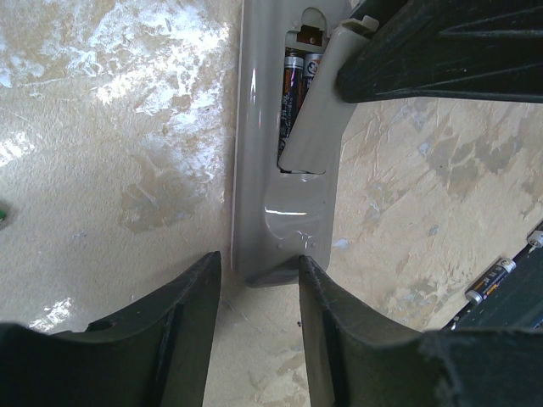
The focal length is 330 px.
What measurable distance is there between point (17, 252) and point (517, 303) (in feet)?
1.043

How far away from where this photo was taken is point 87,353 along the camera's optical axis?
4.3 cm

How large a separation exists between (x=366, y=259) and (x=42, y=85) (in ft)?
0.570

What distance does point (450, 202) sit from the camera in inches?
8.30

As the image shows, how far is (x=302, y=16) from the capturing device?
13.2cm

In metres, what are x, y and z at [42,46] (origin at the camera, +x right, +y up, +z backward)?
(-0.085, 0.058, -0.119)

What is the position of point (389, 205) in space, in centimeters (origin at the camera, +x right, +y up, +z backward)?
(6.6, 0.0, -19.3)

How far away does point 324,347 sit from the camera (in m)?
0.074

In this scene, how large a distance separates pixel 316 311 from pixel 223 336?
0.095m

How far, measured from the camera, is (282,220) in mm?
145

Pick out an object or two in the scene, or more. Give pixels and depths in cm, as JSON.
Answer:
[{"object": "loose battery", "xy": [490, 281], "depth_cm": 23.2}, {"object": "remote control", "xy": [280, 186], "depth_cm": 14.1}]

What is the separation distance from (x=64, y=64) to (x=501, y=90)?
0.152 metres

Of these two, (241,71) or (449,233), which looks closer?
(241,71)

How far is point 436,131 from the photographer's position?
19.6 centimetres

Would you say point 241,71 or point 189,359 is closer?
point 189,359

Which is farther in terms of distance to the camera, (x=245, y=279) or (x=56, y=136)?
(x=245, y=279)

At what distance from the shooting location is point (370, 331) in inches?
2.72

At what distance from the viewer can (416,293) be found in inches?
8.42
